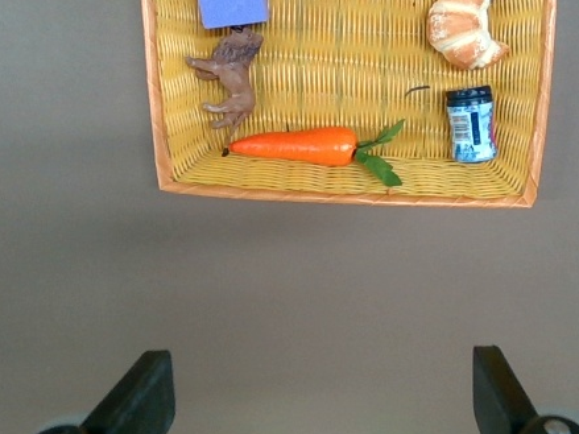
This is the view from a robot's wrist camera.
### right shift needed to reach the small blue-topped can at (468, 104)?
Yes.

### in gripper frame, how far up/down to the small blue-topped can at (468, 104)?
Up: 84 millimetres.

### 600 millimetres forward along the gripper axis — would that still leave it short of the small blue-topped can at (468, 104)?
No.

